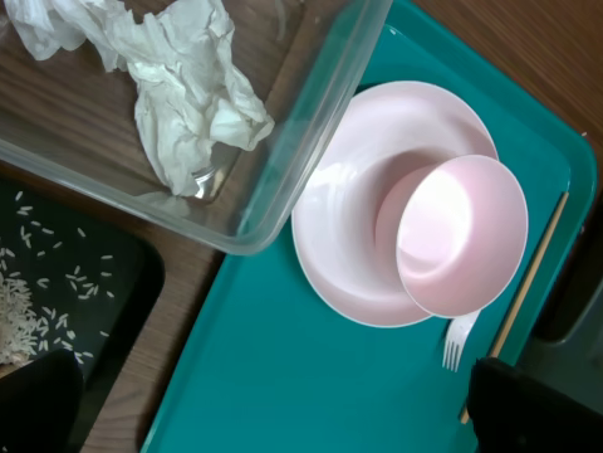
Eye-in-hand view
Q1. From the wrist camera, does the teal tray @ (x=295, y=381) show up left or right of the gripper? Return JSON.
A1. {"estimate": "right"}

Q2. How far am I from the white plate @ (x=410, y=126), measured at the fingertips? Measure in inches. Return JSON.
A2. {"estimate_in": 10.6}

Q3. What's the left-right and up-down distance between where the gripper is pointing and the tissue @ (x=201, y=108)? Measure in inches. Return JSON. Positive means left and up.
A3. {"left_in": 1.9, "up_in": 1.0}

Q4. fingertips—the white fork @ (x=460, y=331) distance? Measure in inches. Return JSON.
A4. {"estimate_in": 12.7}

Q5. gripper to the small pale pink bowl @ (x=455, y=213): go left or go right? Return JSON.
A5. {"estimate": "right"}

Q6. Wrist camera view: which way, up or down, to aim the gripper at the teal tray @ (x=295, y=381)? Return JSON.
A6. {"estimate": "down"}

